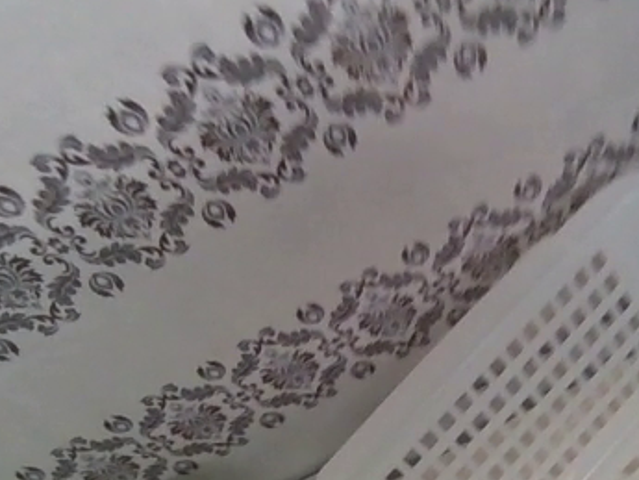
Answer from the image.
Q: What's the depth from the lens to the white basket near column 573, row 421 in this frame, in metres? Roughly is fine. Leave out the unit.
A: 0.32
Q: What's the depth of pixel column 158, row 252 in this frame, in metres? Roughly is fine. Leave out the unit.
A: 0.32
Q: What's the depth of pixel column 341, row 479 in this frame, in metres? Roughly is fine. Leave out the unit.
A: 0.28
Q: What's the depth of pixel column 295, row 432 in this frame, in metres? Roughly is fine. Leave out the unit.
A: 0.41
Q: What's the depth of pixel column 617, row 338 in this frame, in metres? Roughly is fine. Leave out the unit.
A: 0.32
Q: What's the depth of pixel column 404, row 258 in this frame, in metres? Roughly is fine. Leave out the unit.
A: 0.35
